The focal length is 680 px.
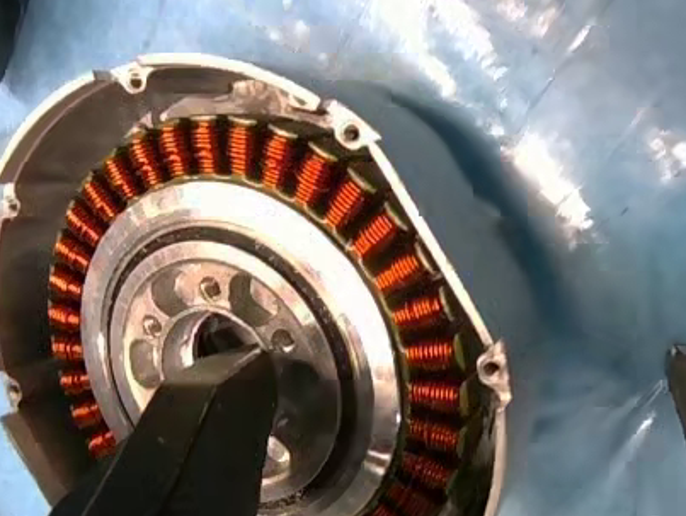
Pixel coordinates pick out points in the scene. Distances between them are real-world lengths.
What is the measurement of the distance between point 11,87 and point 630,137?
0.139m

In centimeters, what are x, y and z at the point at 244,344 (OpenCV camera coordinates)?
(-1.5, 1.3, 10.4)

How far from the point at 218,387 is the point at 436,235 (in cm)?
3.3

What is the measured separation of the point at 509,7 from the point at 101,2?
8.7 cm

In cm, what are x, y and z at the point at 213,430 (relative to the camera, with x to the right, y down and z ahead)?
(-1.5, 2.0, 7.8)

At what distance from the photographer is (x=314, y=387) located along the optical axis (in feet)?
0.335

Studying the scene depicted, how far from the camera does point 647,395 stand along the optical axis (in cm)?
10.4

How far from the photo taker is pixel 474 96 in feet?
0.361

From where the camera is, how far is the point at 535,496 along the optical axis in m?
0.116

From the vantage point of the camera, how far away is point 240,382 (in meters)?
0.091

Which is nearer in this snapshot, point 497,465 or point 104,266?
point 497,465

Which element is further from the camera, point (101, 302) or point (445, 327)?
point (101, 302)

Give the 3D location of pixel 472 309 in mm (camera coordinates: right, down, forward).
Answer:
(17, 7, 87)

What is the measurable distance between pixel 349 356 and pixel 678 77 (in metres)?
0.063

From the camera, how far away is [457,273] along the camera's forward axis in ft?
0.285

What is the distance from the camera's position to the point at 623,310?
0.338 ft

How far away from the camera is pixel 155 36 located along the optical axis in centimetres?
14.2

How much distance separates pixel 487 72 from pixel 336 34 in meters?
0.029

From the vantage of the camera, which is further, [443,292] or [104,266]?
[104,266]

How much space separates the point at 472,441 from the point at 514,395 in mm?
18

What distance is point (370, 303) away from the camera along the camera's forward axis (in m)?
0.096
